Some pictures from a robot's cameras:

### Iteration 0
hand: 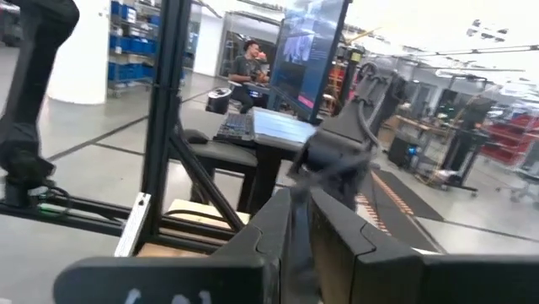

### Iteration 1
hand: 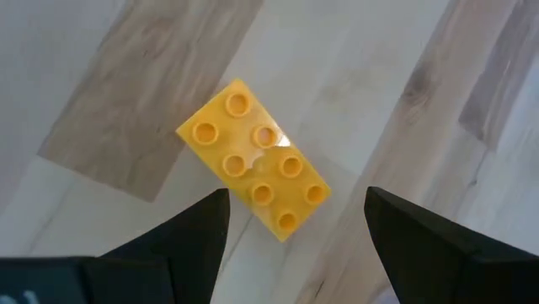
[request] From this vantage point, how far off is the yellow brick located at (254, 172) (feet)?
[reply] 0.4 feet.
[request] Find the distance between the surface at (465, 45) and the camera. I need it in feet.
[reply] 0.5 feet.
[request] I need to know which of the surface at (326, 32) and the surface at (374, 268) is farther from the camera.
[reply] The surface at (374, 268).
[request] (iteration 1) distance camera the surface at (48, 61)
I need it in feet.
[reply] 0.3 feet.
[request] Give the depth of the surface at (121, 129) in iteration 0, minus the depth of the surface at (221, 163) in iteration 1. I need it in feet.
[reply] 10.9 feet.
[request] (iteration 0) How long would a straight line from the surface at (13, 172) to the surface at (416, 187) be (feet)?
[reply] 15.3 feet.
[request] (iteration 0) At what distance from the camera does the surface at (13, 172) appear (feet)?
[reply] 1.6 feet.
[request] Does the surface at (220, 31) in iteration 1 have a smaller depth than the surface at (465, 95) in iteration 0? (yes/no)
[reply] Yes.
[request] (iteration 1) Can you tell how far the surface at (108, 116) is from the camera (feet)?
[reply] 0.4 feet.
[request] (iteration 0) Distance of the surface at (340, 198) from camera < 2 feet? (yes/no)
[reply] Yes.
